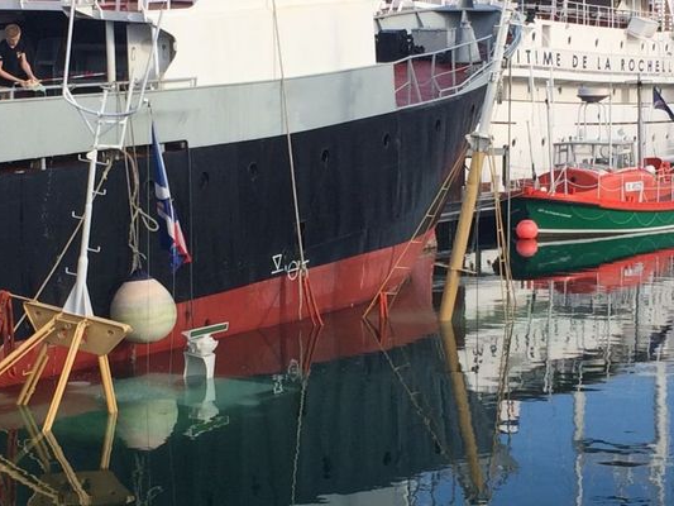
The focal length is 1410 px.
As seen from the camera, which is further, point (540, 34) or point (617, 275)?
point (540, 34)

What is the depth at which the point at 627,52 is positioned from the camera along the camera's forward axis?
4643 centimetres

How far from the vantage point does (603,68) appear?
44167 millimetres

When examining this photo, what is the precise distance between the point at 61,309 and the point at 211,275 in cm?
362

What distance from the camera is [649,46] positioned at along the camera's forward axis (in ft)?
157

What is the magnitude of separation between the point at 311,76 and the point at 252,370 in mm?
4245

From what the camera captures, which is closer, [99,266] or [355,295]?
[99,266]

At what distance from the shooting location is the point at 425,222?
2286cm

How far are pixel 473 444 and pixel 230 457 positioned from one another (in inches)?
92.5

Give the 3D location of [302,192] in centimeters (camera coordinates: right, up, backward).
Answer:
(-45, 80, -1862)

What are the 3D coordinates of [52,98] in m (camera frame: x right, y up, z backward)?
(-3.09, 1.68, -15.22)

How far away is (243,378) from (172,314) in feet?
3.69

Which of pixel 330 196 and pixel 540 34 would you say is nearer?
pixel 330 196

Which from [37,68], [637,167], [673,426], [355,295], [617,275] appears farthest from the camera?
[637,167]

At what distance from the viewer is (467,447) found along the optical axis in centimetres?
1339

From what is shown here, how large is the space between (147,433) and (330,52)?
7.64 metres

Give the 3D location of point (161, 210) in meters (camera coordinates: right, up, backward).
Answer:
(-1.94, 0.47, -15.51)

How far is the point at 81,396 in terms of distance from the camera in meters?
14.7

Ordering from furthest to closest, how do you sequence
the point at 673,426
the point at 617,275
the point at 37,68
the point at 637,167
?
the point at 637,167 > the point at 617,275 > the point at 37,68 > the point at 673,426

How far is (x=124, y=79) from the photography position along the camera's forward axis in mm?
17322

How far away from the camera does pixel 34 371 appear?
45.6 ft

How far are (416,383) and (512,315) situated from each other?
547 cm

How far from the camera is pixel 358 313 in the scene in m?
20.1
